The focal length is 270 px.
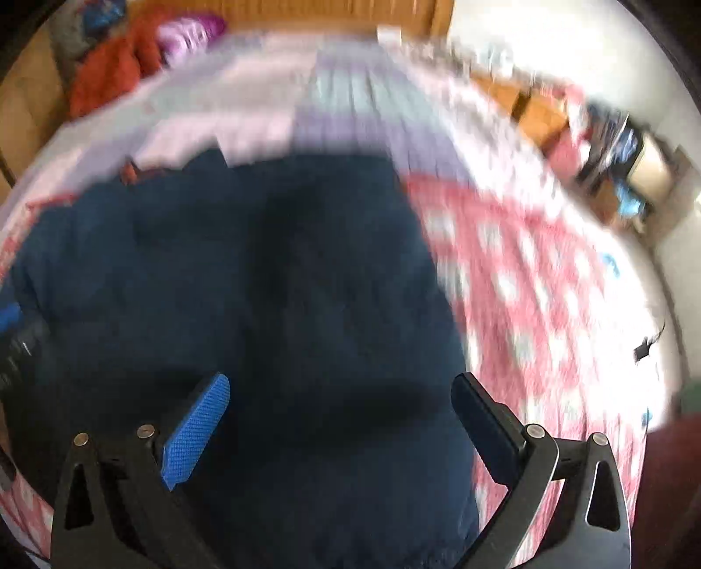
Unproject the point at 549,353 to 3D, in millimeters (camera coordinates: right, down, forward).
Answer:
(234, 69, 239)

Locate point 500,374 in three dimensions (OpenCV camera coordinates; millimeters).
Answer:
(150, 78, 222)

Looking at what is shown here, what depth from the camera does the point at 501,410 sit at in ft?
0.262

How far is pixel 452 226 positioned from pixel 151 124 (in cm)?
68.6

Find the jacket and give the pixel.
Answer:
(271,280)

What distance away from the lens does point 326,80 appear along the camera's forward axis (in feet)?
1.767

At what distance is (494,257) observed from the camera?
29.8 cm

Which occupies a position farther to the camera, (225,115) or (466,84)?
(466,84)

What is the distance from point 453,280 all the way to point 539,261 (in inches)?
6.77

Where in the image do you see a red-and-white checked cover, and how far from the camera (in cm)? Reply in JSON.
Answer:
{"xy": [539, 280], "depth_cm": 29.2}

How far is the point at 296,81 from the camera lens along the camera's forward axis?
1.725 feet

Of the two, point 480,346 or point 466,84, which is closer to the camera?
point 480,346

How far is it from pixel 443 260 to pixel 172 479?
29.4 cm

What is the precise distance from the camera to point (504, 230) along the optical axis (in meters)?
0.329

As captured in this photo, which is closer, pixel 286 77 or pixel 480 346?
pixel 480 346

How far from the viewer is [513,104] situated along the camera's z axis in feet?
3.405

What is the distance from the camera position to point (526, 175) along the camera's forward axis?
44.5 cm

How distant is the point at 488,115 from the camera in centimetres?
59.5

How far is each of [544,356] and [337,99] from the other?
601 mm
